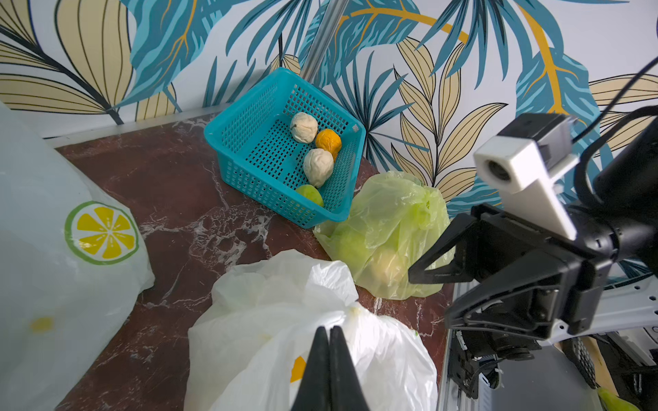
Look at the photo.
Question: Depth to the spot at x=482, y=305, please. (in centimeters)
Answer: 16.4 cm

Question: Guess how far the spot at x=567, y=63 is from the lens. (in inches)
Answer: 18.8 in

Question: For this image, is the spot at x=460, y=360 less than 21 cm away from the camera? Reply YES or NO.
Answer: NO

